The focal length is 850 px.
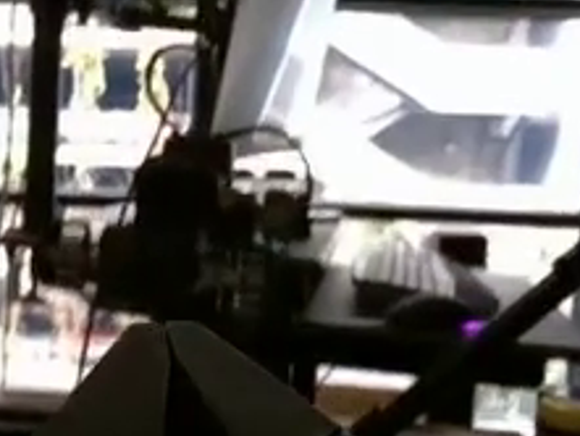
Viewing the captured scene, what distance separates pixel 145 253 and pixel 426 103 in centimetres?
312.1

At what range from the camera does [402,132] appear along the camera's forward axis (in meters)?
3.621

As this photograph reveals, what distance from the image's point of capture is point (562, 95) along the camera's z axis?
3.661 meters

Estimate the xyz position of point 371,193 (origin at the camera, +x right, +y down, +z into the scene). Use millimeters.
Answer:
(305, -101, 3631)

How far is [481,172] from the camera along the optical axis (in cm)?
365.8

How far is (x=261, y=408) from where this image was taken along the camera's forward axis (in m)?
0.080

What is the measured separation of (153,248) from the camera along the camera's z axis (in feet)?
1.971

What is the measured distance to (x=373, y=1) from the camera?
11.666 feet

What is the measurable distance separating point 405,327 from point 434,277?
237 millimetres

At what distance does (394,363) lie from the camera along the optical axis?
1106 mm

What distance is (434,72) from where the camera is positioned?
11.842 ft

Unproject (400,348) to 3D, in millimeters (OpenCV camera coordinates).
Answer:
(127, 159, 1101)

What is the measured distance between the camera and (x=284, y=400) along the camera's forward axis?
83 millimetres

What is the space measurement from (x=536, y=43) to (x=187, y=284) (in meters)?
3.269

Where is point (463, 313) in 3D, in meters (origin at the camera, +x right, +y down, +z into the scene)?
(0.207, 0.120, 1.144)
